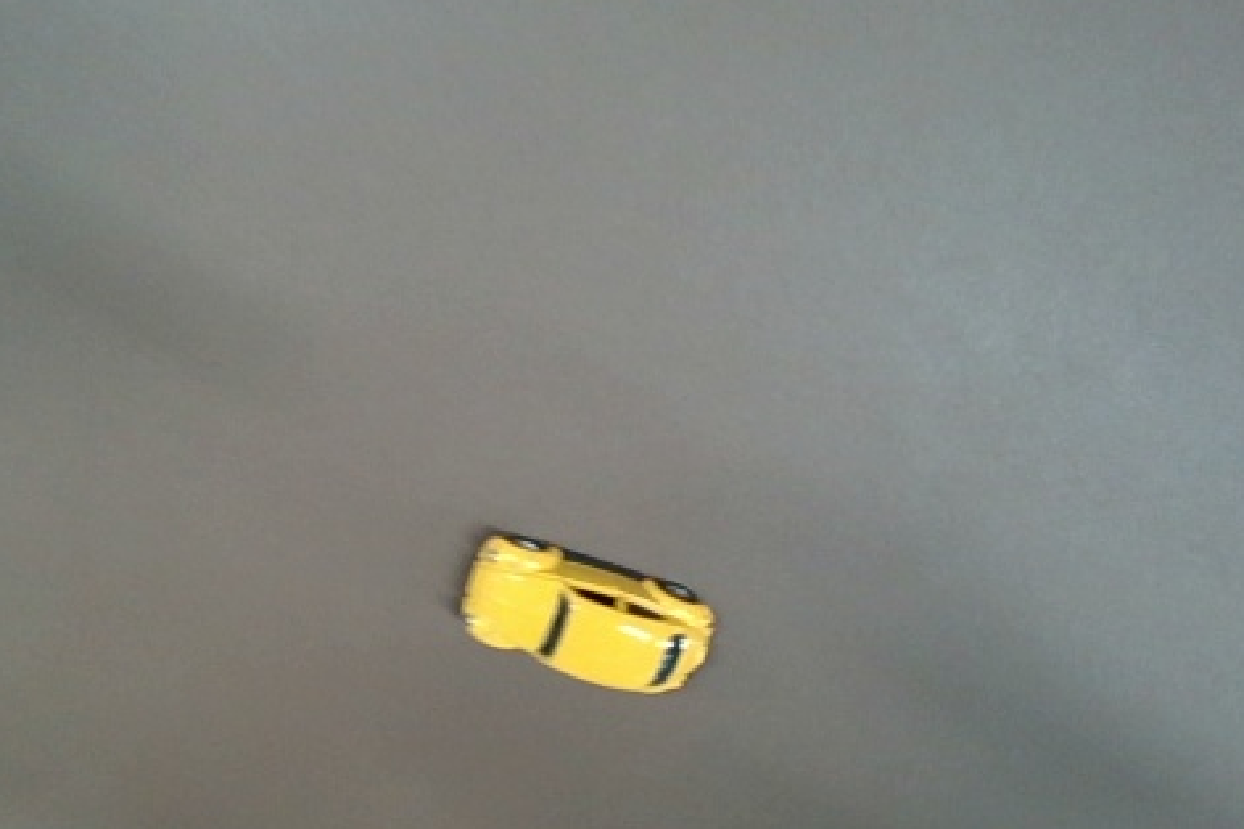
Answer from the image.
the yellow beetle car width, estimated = 51 mm
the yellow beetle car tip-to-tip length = 106 mm
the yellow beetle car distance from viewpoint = 417 mm
